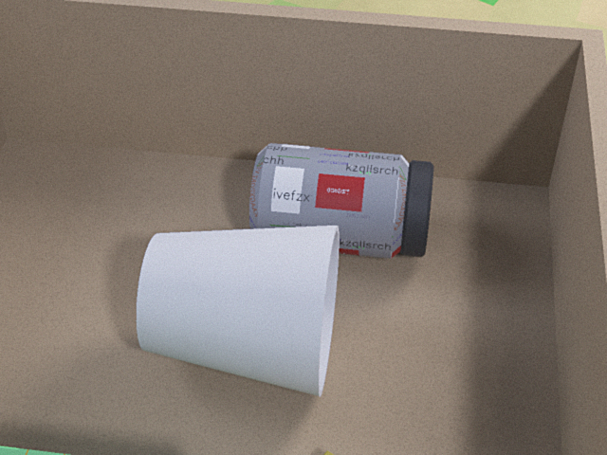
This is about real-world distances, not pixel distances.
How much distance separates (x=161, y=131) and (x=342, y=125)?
0.125 metres

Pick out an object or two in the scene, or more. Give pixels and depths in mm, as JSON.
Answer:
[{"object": "cup", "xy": [243, 301], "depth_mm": 508}]

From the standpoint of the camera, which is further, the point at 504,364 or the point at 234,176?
the point at 234,176

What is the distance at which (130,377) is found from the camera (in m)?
0.569

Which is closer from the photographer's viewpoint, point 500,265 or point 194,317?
point 194,317

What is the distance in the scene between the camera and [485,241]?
2.118 feet

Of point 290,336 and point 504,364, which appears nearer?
point 290,336

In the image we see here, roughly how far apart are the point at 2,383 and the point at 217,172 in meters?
0.207

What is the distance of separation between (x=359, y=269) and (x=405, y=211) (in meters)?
0.055

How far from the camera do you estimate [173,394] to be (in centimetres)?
56.1

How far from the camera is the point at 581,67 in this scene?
0.592 meters

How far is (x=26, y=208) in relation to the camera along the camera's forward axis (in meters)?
0.667

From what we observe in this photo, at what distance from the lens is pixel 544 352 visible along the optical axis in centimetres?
58.2

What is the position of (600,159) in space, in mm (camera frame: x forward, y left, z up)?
(523, -152, 35)

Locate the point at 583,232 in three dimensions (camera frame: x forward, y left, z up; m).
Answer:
(0.533, -0.146, -0.003)

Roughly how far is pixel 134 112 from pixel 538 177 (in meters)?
0.273

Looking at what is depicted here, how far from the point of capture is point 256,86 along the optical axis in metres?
0.656

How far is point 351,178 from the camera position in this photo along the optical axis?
595 millimetres
